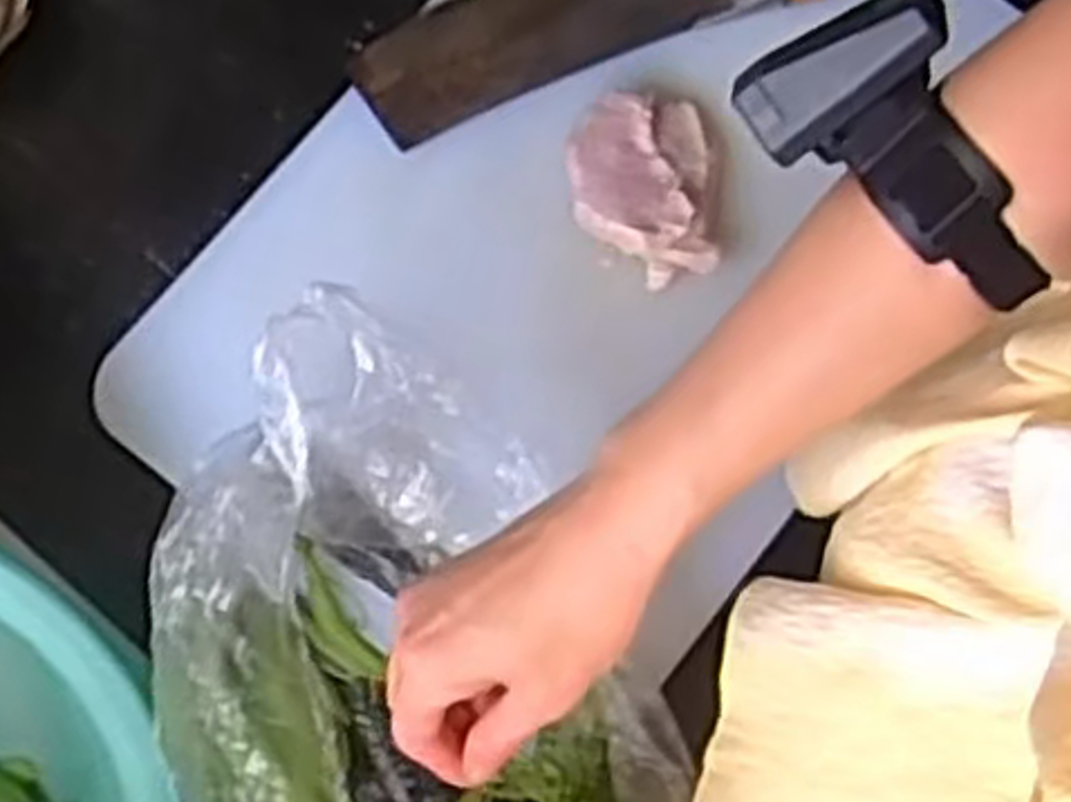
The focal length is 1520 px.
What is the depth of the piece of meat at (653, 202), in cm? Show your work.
Endpoints: (650, 90), (650, 290)
Actual size ≈ 9.4 cm
Apparent size = 290 - 90 = 200 px
Distance from the camera = focal length · actual size / apparent size = 1520 · 9.4 / 200 = 71.4 cm
